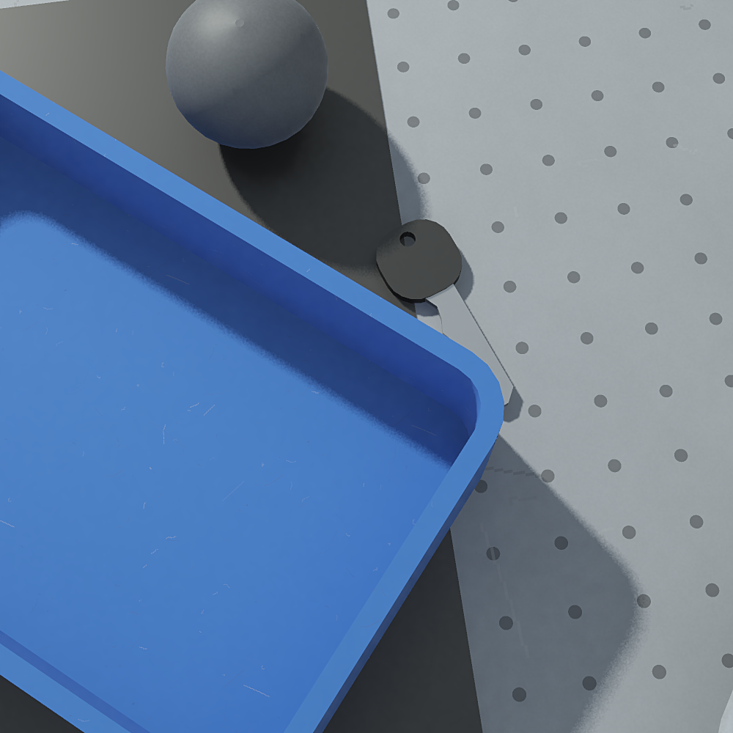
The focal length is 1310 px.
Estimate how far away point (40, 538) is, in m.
0.306
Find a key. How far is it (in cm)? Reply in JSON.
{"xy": [435, 285], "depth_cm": 32.4}
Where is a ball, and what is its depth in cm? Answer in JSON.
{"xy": [247, 70], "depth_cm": 30.4}
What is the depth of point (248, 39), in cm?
30.3
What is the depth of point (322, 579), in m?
0.303
